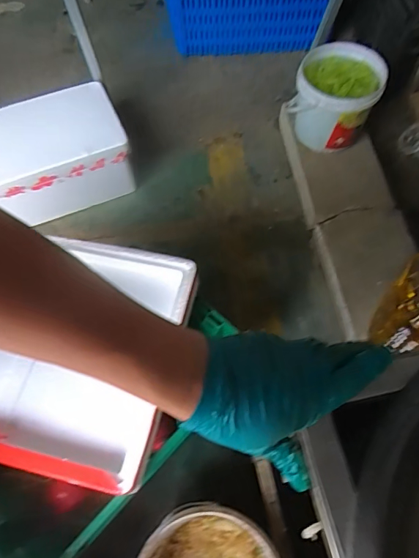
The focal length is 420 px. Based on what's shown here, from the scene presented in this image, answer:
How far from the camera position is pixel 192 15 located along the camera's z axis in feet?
4.27

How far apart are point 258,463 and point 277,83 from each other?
1.16 m

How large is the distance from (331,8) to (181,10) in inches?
17.97

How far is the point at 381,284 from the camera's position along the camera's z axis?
40.80 inches

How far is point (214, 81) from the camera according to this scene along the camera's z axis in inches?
57.06

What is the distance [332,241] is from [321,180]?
0.18 m

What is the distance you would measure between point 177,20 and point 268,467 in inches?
51.82

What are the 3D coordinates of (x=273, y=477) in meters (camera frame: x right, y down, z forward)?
(0.127, 0.391, 0.830)

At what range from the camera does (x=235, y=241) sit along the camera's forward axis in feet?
4.12

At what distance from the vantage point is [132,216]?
134.8 cm

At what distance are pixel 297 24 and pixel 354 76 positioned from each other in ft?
1.20

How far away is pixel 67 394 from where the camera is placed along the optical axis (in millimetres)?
820

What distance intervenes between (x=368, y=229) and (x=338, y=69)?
1.329ft

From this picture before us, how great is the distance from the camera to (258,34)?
1330 millimetres

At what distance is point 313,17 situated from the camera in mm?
1233

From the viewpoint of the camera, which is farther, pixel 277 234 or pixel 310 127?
pixel 277 234

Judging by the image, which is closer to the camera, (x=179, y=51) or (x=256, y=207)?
(x=256, y=207)

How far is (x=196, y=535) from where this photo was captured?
2.866 feet

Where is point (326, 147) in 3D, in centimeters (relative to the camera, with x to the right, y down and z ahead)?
(32.1, -36.1, 115.5)

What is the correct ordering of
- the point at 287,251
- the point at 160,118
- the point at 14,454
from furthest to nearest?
the point at 160,118, the point at 287,251, the point at 14,454

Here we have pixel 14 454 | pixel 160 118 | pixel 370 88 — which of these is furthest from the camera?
pixel 160 118

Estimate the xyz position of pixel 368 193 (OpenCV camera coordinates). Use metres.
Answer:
(0.422, -0.226, 1.114)

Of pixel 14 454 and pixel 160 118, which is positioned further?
pixel 160 118
